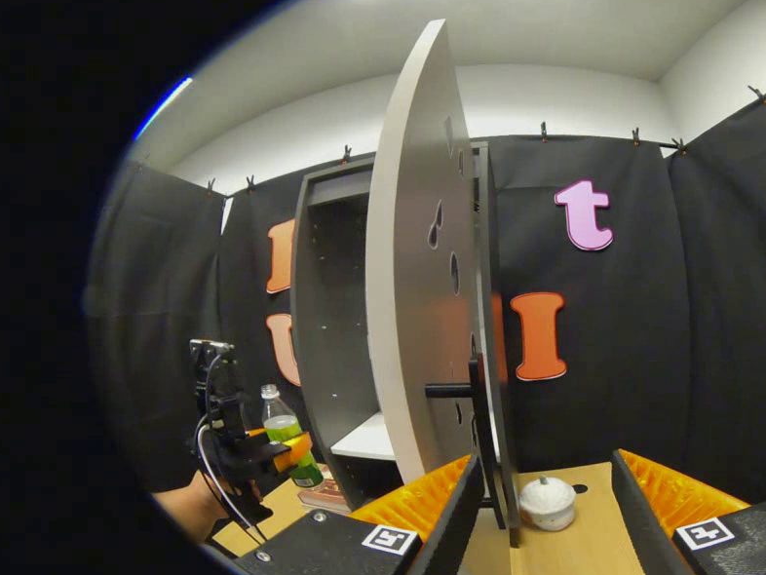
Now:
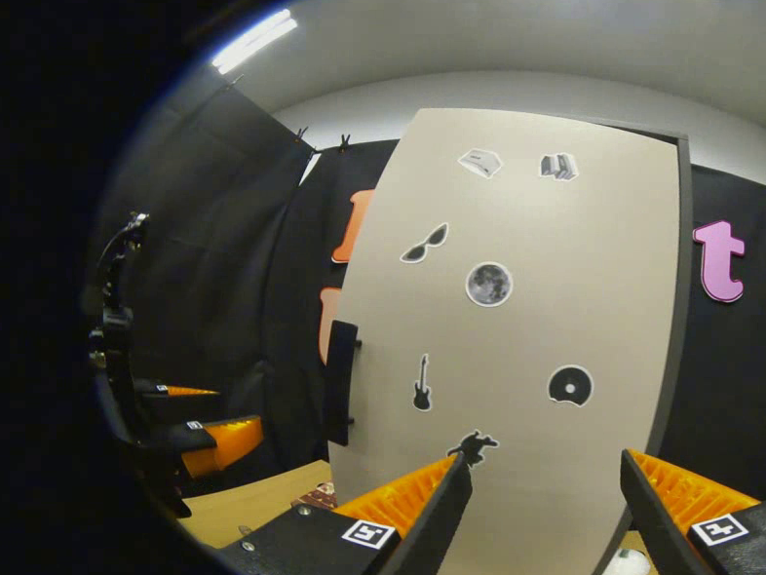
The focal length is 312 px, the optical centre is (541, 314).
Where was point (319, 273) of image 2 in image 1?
[260, 306]
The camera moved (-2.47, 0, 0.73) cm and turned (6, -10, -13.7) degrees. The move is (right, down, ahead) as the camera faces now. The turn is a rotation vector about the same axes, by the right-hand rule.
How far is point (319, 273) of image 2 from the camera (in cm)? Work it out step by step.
Same point in image 1: (260, 306)
Lens distortion: too large to triangulate
Estimated depth ≈ 101.9 cm
